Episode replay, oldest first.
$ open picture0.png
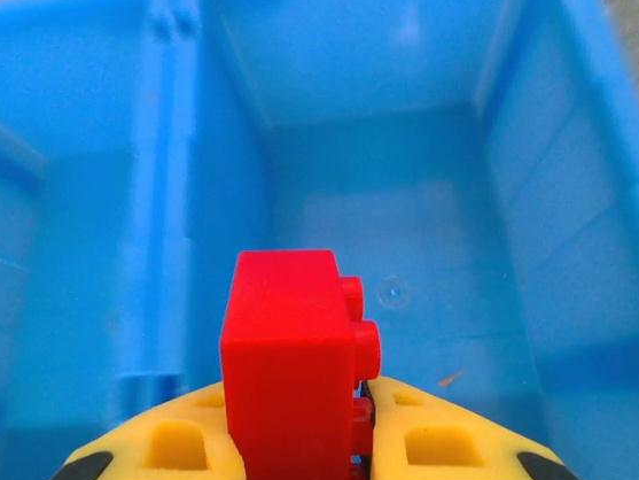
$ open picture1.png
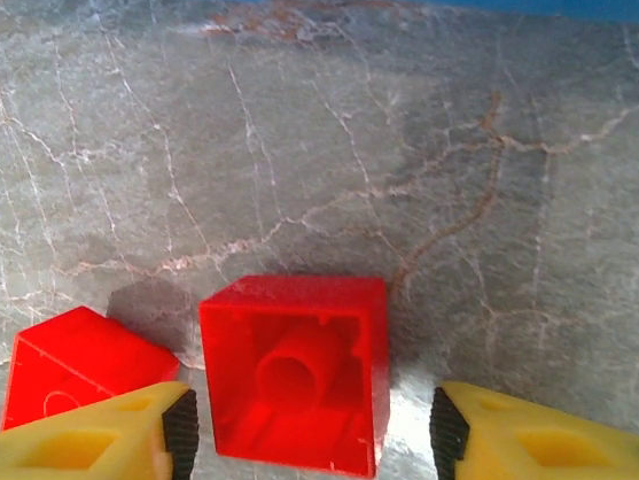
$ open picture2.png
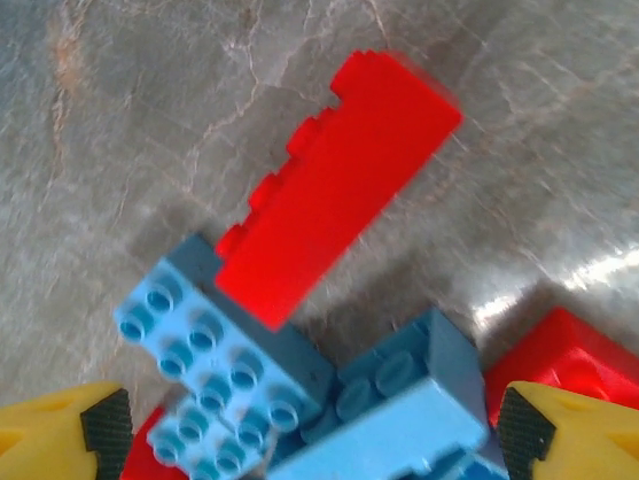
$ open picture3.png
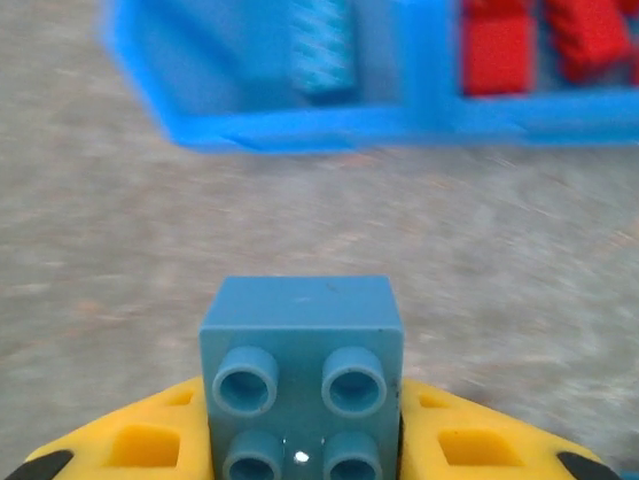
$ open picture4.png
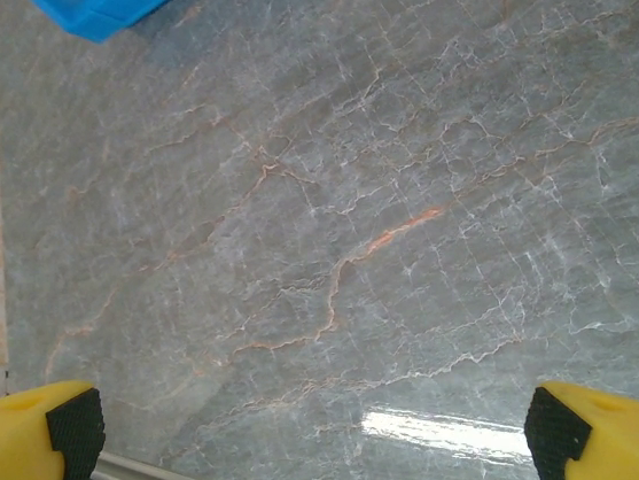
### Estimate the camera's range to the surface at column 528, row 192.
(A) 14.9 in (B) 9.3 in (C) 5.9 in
B

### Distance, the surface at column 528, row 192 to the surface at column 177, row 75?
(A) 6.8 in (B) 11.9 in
B

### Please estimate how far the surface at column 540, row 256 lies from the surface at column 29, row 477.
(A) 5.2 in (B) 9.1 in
B

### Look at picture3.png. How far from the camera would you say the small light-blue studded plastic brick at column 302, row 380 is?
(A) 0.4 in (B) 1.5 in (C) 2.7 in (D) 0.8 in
C

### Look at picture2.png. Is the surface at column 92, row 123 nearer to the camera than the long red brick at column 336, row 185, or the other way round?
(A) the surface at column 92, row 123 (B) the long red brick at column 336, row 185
B

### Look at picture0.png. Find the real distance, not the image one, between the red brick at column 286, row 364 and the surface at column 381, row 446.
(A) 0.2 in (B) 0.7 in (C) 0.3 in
B

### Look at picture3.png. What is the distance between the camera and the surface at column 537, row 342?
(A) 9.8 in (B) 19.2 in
A

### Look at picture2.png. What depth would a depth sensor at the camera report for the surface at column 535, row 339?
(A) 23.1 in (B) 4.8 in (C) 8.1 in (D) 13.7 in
B

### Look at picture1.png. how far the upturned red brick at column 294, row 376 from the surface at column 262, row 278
0.9 in

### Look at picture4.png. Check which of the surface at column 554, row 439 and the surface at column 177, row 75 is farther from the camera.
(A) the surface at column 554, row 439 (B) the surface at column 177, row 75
B

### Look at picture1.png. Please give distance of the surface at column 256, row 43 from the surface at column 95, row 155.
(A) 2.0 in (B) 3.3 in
A

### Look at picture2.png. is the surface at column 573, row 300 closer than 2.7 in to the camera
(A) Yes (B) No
B

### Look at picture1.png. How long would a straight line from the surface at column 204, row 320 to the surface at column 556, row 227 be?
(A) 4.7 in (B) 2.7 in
B

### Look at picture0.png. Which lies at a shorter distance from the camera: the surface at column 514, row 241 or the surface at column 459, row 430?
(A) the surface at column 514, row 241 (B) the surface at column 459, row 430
B

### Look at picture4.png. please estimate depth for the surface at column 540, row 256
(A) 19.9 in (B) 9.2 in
B

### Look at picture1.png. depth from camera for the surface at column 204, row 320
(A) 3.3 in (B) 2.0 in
A

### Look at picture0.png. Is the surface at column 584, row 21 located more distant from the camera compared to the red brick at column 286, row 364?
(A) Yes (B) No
A

